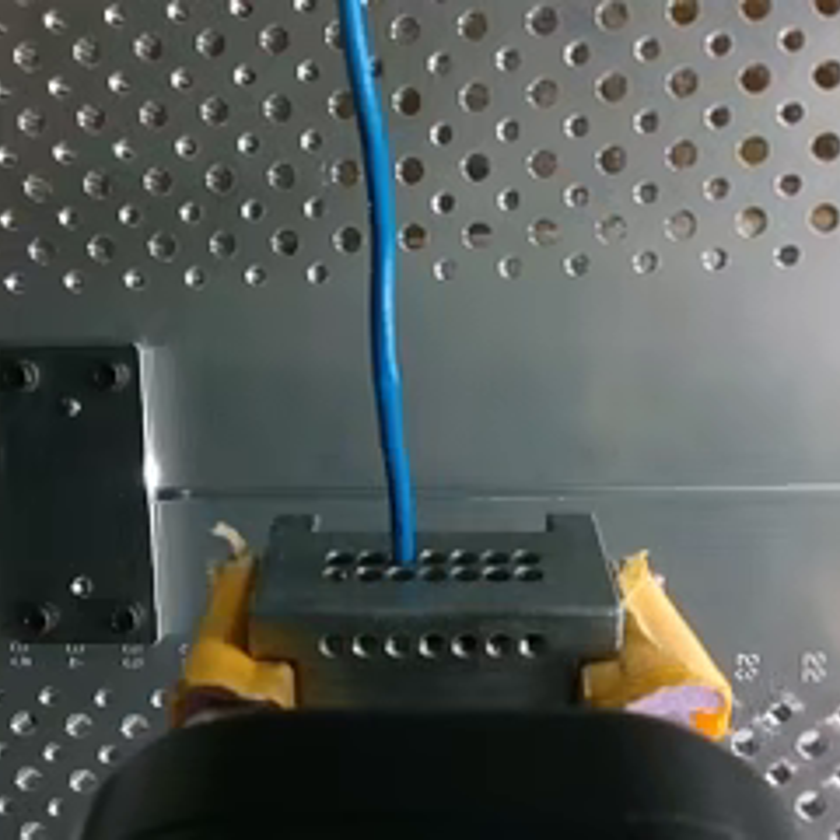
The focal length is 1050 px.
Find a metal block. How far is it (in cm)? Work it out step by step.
Location: (71, 418)
Opposite edges: (66, 350), (80, 637)
Size in the image = √((80 − 66)² + (637 − 350)²) = 287 px
True size ≈ 9.5 cm
Depth = focal length × true size / size in the image = 1050 × 9.5 / 287 = 34.8 cm
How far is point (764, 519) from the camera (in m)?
0.320
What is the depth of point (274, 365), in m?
0.334
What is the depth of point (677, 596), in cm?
32.7
